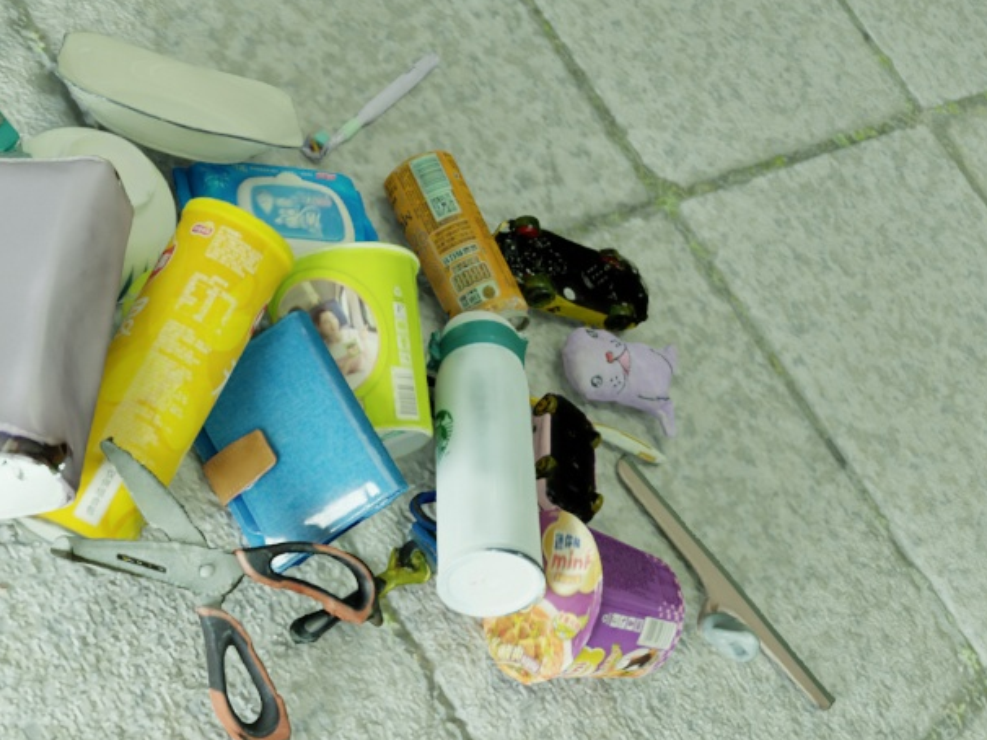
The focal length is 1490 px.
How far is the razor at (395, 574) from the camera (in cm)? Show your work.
Edges: (293, 640), (436, 524)
Actual size across the view ≈ 11.5 cm
Size in the image = √((436 - 293)² + (640 - 524)²) = 184 px
Depth = focal length × actual size / size in the image = 1490 × 11.5 / 184 = 93.1 cm
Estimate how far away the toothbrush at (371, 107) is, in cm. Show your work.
Edges: (303, 155), (439, 59)
Actual size across the view ≈ 13.0 cm
Size in the image = √((439 - 303)² + (155 - 59)²) = 166 px
Depth = focal length × actual size / size in the image = 1490 × 13.0 / 166 = 116.7 cm
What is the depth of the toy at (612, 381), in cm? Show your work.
Edges: (560, 360), (676, 360)
Actual size across the view ≈ 8.9 cm
Size in the image = 676 - 560 = 116 px
Depth = focal length × actual size / size in the image = 1490 × 8.9 / 116 = 114.3 cm
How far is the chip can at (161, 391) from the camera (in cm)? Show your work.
Edges: (240, 208), (52, 541)
Actual size across the view ≈ 21.7 cm
Size in the image = √((240 - 52)² + (541 - 208)²) = 382 px
Depth = focal length × actual size / size in the image = 1490 × 21.7 / 382 = 84.6 cm
